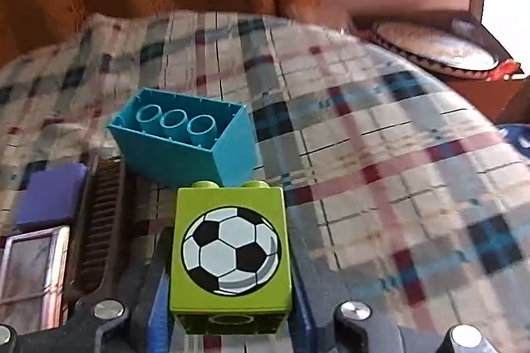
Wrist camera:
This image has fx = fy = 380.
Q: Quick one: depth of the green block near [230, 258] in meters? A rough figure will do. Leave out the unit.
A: 0.10
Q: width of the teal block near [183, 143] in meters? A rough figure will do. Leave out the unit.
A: 0.05
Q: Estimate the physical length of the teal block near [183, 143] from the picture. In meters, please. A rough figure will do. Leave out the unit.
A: 0.08
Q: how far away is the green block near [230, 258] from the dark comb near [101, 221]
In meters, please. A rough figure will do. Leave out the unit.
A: 0.10
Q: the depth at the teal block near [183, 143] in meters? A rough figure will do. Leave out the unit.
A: 0.16
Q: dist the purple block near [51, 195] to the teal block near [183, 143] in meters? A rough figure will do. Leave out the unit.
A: 0.09
